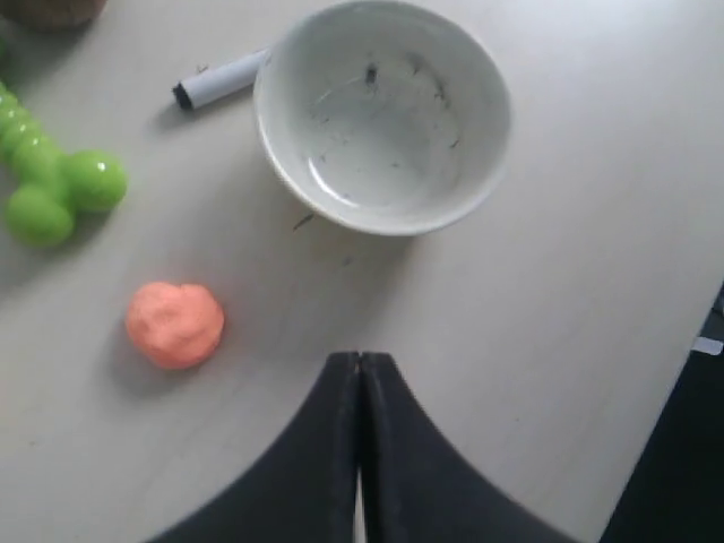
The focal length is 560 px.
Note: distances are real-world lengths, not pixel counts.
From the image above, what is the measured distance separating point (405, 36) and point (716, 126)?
0.21 m

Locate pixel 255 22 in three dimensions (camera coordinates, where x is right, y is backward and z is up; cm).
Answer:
(-6.1, -32.7, 13.1)

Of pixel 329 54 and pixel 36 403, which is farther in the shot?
pixel 329 54

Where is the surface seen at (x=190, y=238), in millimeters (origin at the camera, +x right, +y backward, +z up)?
(-88, -289, 4)

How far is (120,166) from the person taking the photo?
0.28 m

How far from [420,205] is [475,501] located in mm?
237

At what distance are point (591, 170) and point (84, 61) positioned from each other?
11.55 inches

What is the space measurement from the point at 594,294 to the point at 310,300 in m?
0.16

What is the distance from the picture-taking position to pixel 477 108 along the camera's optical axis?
29.0 centimetres

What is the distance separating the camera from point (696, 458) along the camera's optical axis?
29.7 cm

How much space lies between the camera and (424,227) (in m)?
0.25

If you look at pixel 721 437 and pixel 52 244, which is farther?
pixel 721 437

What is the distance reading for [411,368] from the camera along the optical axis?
0.946 ft

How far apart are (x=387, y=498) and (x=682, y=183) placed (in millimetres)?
338

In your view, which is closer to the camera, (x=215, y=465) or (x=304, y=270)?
(x=215, y=465)

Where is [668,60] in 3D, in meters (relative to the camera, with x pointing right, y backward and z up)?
(0.197, -0.359, 0.119)

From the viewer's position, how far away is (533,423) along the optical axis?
29.0cm

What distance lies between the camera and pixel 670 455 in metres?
0.30

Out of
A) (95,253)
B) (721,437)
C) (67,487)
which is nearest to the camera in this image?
(67,487)

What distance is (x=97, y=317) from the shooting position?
273mm

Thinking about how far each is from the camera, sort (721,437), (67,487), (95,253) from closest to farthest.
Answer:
(67,487), (95,253), (721,437)

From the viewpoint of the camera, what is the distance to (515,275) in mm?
309

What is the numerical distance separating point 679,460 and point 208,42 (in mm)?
342
